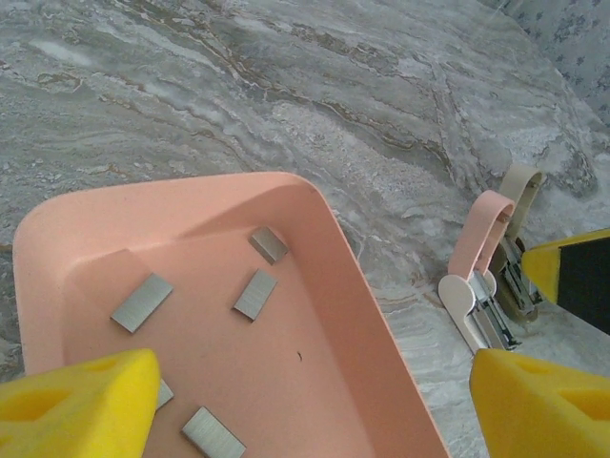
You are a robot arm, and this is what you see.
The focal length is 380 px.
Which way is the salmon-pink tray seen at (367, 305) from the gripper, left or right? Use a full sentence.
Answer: The salmon-pink tray seen at (367, 305) lies to the gripper's right.
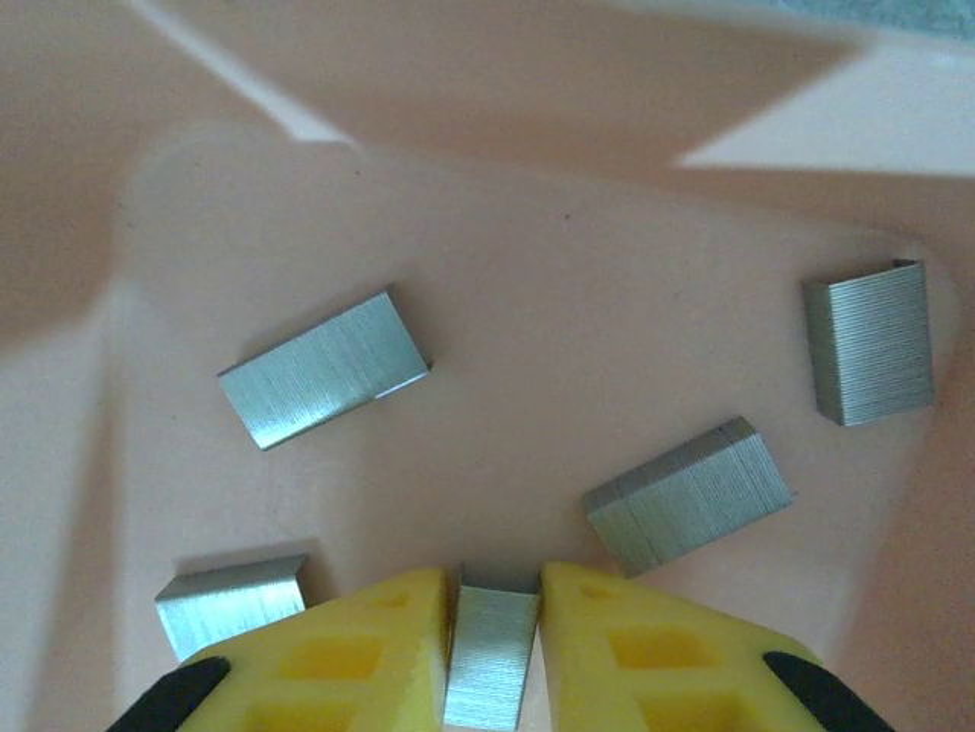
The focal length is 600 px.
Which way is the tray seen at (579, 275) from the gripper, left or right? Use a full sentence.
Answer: The tray seen at (579, 275) lies to the gripper's right.
